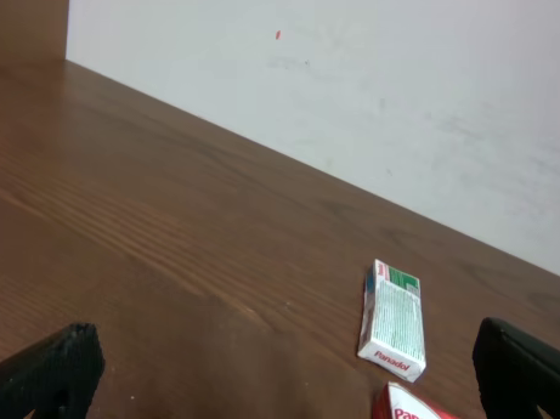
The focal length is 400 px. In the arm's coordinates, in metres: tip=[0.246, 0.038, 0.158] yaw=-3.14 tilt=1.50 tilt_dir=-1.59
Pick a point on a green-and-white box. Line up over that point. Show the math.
Green-and-white box: at (392, 329)
Going straight down, the gripper lands: below the picture
Gap right in the picture: about 0.150 m
Gap up in the picture: about 0.164 m
Picture right, in the arm's axes = (cos(yaw), sin(yaw)) = (cos(-3.14), sin(-3.14)) = (-1.000, -0.002)
Picture up, in the arm's axes = (-sin(yaw), cos(yaw)) = (0.002, -1.000)
Move = gap right * picture right + gap up * picture up = 0.150 * (-1.000, -0.002) + 0.164 * (0.002, -1.000) = (-0.150, -0.164) m
New position = tip + move = (0.246, 0.038) + (-0.150, -0.164) = (0.096, -0.126) m
Distance to move = sqrt((-0.150)^2 + (-0.164)^2) = 0.222 m
Already lined up (within 0.02 m)? 0.222 >= 0.02, so no
